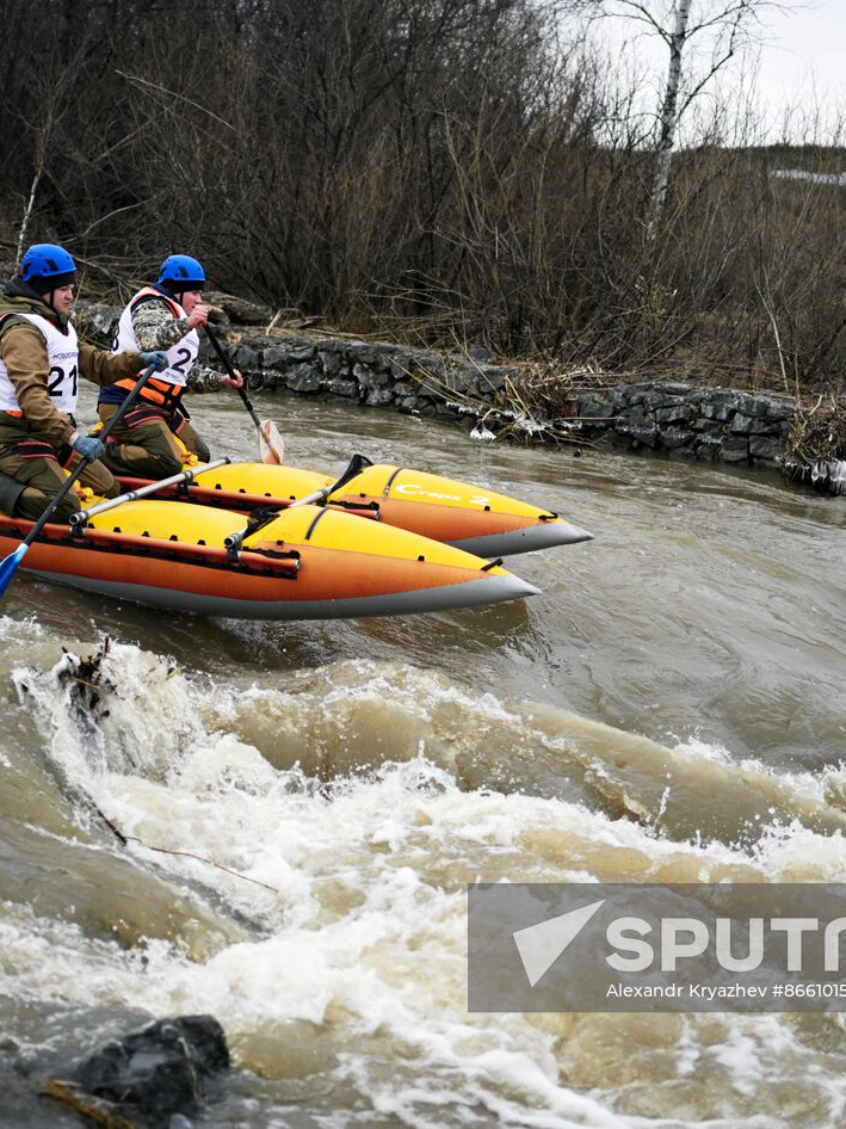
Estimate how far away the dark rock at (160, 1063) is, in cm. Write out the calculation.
Opposite edges: (83, 1091), (222, 1027)
Real size ≈ 36.2 cm
Apparent size = √((222 − 83)² + (1091 − 1027)²) = 153 px
Focal length ≈ 1330 px
Depth = focal length × real size ÷ apparent size = 1330 × 36.2 ÷ 153 = 314.7 cm
